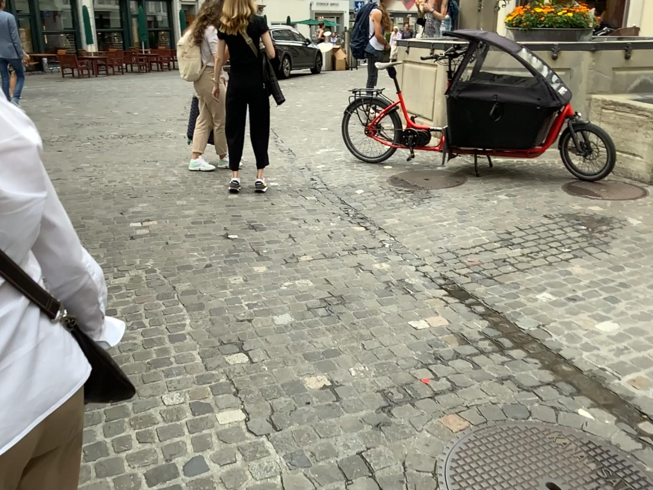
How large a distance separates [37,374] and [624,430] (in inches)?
84.6

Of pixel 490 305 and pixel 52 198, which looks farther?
pixel 490 305

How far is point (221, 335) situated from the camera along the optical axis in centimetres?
301

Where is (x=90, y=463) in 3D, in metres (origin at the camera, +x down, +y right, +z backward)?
(0.74, -0.80, -2.12)

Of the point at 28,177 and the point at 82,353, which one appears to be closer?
the point at 28,177

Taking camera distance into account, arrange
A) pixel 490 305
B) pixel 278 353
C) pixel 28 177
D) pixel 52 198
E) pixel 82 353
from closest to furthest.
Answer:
pixel 28 177, pixel 52 198, pixel 82 353, pixel 278 353, pixel 490 305

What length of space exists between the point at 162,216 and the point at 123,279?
1226 mm

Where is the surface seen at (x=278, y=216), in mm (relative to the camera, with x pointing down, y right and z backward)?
(-219, -367, -4836)

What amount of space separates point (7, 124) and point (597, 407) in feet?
7.72

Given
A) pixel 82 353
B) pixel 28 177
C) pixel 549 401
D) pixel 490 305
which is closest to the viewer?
pixel 28 177

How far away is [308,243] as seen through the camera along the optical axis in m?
4.29

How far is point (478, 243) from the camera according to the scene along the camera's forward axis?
4226mm

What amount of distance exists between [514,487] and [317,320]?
136 centimetres

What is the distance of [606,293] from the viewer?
136 inches

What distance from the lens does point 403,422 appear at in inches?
94.0

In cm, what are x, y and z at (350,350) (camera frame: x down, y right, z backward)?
(48, 11, -290)

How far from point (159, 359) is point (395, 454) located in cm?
116

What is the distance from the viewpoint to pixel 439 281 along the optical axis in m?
3.66

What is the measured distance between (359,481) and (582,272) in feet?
7.33

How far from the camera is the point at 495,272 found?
12.4 ft

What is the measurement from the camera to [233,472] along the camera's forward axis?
2095 mm

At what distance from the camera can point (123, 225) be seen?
459 cm
